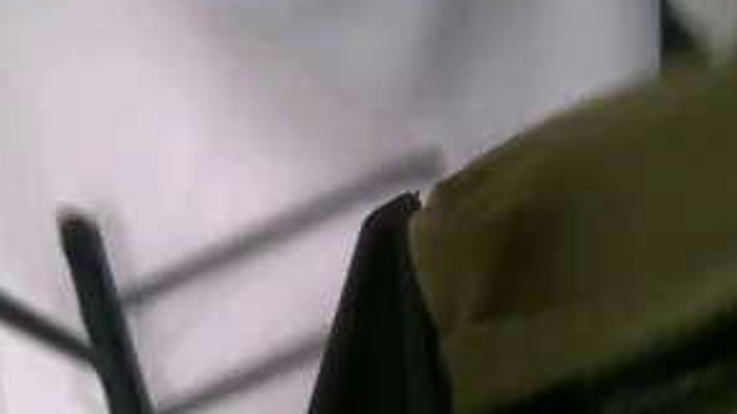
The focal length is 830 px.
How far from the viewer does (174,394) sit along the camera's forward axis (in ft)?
2.871

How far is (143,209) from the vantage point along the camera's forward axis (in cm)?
97.7

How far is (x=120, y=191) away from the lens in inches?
39.07

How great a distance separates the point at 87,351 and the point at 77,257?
0.159m

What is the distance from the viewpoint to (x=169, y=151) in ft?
3.305

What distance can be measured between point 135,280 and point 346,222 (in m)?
0.251

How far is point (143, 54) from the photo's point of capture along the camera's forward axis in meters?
1.077

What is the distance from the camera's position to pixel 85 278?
0.918 meters

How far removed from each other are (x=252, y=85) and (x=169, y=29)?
15.5cm

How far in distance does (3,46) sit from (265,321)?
0.560m

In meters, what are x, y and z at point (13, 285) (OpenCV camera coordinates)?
(-0.417, 0.093, 0.960)

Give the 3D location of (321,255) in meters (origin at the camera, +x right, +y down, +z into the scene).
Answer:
(-0.052, 0.055, 0.918)

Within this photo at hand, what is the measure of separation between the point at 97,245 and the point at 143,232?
0.176 ft

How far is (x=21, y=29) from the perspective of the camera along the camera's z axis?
44.37 inches

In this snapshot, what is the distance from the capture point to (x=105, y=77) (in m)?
1.070

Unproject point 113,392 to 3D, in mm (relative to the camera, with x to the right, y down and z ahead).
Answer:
(-266, 194, 849)

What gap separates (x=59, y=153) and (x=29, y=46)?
185 millimetres

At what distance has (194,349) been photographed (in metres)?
0.893
